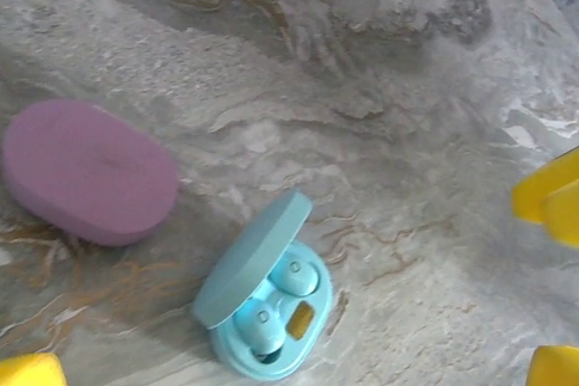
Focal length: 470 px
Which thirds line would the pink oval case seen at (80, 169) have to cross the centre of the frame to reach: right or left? right
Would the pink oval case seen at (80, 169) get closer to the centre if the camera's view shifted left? yes
